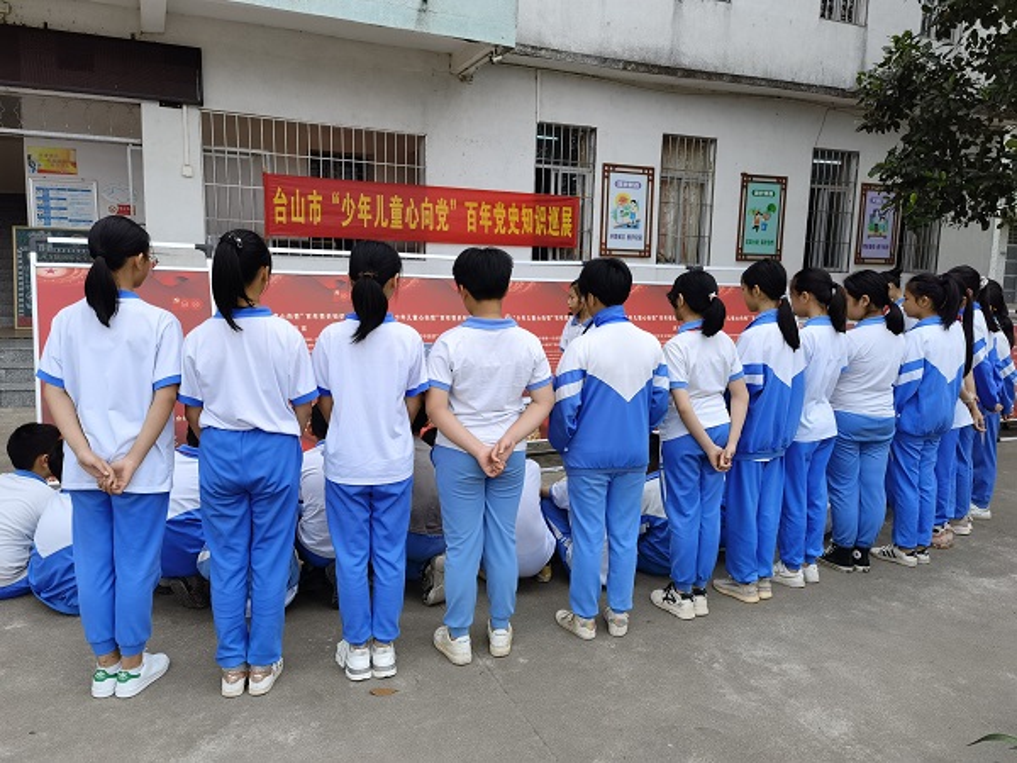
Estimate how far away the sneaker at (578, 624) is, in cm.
324.1
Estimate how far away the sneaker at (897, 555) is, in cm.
415.5
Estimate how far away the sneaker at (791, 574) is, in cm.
381.0
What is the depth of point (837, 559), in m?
3.973
